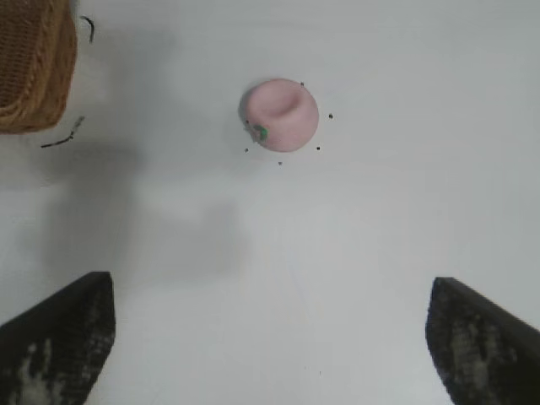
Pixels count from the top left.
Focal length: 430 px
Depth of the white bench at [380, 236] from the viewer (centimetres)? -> Around 36.8 centimetres.
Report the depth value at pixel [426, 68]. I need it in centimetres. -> I'd say 41.3 centimetres.
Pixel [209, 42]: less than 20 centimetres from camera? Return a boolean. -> False
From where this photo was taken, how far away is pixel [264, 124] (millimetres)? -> 362 millimetres.
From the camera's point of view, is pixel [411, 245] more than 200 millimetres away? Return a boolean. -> True
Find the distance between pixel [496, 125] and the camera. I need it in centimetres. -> Depth: 39.2 centimetres.
